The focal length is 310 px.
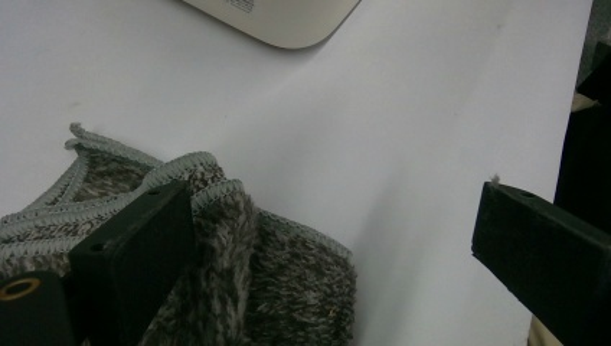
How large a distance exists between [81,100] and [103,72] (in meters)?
0.021

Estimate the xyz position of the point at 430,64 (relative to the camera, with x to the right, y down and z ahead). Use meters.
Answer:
(0.081, -0.071, 0.204)

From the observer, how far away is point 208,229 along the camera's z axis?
0.094m

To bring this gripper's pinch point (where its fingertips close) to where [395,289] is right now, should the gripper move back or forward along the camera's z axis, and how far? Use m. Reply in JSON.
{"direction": "forward", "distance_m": 0.033}

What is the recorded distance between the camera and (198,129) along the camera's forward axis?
0.562 ft

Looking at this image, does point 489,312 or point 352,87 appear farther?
point 352,87

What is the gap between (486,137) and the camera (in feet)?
0.607

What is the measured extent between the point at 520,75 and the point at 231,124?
192 millimetres

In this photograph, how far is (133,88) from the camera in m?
0.178

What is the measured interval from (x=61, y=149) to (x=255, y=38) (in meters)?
0.126

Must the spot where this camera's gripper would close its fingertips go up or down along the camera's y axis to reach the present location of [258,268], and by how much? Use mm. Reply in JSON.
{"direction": "down", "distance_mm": 29}

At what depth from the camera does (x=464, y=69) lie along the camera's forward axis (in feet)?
0.671

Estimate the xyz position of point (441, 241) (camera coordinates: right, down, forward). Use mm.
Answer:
(69, 35, 158)

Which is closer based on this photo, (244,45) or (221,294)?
(221,294)

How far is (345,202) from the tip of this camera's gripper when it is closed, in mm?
50

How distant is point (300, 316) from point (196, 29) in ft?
0.590

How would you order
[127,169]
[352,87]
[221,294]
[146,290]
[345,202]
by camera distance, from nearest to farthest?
1. [146,290]
2. [221,294]
3. [127,169]
4. [345,202]
5. [352,87]

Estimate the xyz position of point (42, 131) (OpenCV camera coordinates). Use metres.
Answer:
(-0.138, -0.022, 0.163)

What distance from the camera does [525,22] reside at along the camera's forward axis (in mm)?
227

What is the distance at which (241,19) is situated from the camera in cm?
18.3

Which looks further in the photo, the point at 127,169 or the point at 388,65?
the point at 388,65

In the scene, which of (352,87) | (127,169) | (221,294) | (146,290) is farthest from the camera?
(352,87)

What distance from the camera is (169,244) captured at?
0.078m

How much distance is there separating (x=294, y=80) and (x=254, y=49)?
3.4 centimetres

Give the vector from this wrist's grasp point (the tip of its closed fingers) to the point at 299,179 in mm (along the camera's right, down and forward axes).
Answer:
(-13, -4, 51)

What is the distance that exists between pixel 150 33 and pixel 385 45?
0.150m

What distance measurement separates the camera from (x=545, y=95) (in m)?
0.202
